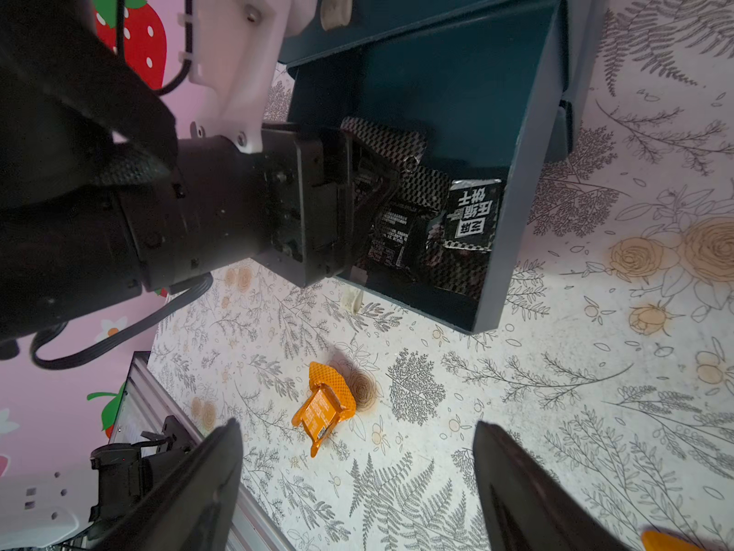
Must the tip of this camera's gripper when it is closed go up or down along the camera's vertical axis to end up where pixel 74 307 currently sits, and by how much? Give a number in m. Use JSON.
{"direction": "up", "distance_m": 0.039}

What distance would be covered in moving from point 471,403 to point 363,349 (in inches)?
4.66

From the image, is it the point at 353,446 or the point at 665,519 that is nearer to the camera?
the point at 665,519

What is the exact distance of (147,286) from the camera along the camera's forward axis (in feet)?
0.360

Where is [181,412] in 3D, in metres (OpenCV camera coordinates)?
(-0.319, 0.218, 0.519)

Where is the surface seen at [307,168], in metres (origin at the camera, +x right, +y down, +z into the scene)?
(-0.026, -0.043, 0.131)

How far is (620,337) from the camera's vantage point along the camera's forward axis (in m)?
0.223

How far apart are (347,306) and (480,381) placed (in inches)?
6.24

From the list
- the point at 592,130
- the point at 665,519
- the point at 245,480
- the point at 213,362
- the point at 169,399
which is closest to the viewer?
the point at 665,519

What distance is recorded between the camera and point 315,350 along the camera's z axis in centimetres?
37.5

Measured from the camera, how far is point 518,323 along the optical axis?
258 millimetres

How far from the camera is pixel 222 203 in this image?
122mm

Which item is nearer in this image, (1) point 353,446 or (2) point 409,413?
(2) point 409,413

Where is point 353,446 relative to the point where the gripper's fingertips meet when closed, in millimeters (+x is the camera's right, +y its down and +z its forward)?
(-11, 115, 227)

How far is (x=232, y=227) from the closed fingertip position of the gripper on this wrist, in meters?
0.092

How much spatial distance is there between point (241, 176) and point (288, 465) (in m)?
0.346

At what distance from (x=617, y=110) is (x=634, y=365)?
177mm

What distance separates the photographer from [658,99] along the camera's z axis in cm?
23.2

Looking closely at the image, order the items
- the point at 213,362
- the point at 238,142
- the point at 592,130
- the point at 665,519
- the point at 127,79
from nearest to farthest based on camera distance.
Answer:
the point at 127,79, the point at 238,142, the point at 665,519, the point at 592,130, the point at 213,362

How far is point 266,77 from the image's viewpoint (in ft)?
0.418

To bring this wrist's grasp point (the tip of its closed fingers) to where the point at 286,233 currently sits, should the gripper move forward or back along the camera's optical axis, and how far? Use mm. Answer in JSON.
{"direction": "forward", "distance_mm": 45}

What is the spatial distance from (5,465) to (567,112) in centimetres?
93.5

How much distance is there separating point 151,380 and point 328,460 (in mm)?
463

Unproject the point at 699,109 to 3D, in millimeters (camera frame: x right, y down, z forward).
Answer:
(225, -105, 219)

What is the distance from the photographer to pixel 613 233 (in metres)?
0.234

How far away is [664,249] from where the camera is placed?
0.217m

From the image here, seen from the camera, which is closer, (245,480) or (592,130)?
(592,130)
